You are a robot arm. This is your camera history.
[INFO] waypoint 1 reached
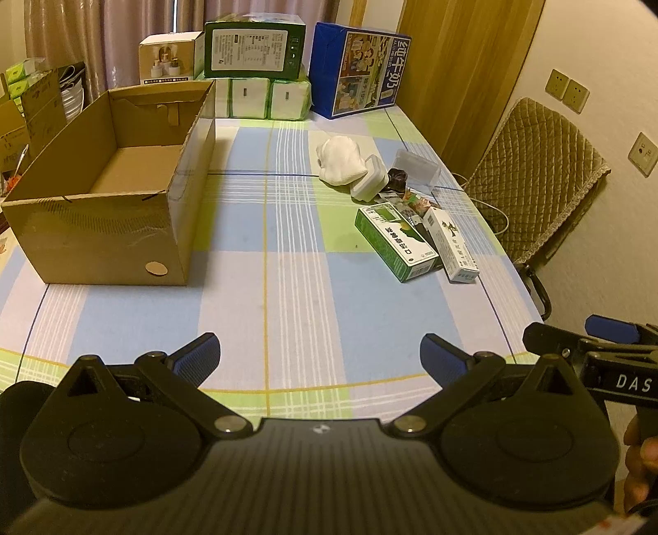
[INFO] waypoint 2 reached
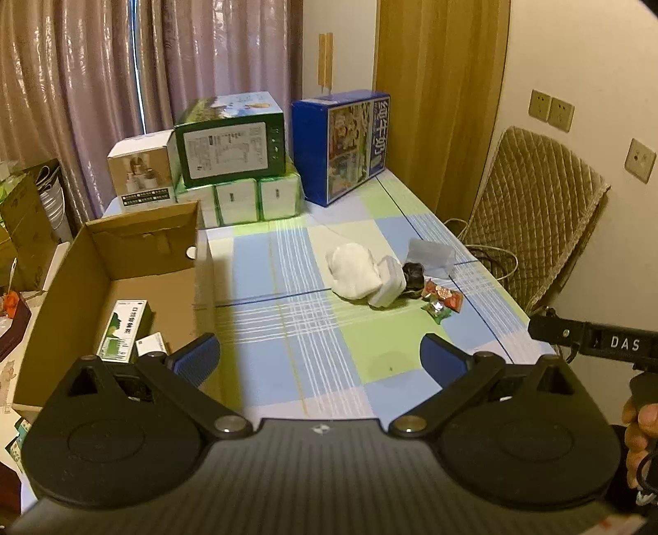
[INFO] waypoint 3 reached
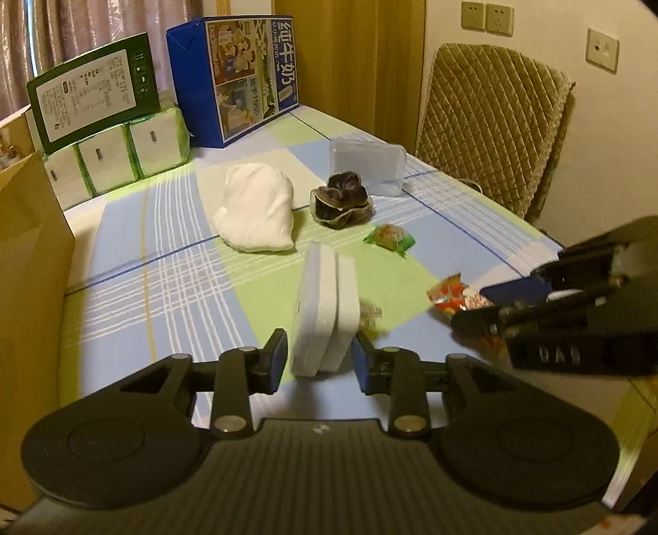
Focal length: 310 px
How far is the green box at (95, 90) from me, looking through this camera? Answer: 29.6 centimeters
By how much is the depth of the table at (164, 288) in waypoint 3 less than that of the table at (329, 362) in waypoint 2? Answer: 14.2 centimeters
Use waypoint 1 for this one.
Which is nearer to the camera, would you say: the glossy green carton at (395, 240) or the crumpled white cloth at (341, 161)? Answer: The glossy green carton
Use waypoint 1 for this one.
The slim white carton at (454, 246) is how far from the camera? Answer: 39.9 centimeters
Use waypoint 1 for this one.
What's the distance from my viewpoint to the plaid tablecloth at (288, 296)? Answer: 34.1 centimeters
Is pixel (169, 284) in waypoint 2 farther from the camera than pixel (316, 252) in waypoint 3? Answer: Yes
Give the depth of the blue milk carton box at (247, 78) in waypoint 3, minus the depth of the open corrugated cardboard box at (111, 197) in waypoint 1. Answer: 25.3 centimeters
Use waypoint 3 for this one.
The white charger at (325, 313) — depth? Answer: 13.4 centimeters
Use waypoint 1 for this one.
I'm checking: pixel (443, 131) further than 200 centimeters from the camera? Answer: No
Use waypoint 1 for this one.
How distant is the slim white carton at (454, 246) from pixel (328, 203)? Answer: 20.0 centimeters
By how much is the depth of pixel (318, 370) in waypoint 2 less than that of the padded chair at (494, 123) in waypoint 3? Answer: 26.7 centimeters
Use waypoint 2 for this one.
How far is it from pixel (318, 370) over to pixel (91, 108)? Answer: 165.4 centimeters
